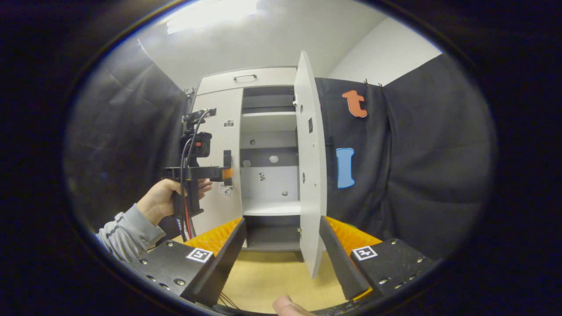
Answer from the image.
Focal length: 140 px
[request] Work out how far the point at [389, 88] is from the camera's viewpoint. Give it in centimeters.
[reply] Roughly 72 centimeters
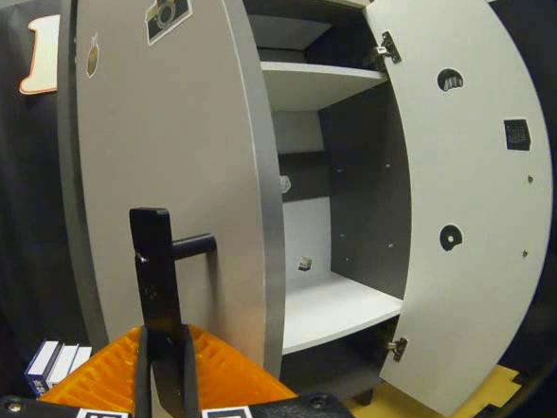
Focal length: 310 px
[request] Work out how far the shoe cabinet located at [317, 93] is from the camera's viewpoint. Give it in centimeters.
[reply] Roughly 54 centimeters
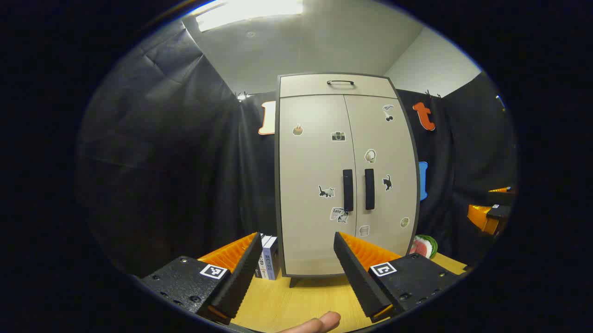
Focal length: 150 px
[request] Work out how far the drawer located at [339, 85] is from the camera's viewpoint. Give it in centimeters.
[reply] Roughly 50 centimeters
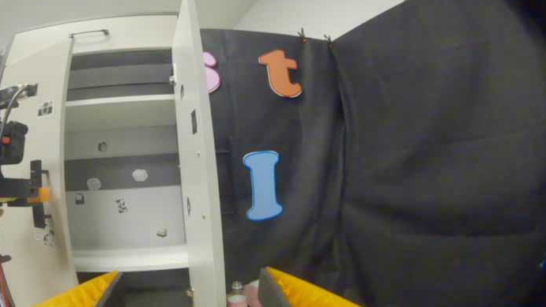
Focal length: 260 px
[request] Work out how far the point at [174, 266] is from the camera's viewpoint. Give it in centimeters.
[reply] Roughly 46 centimeters
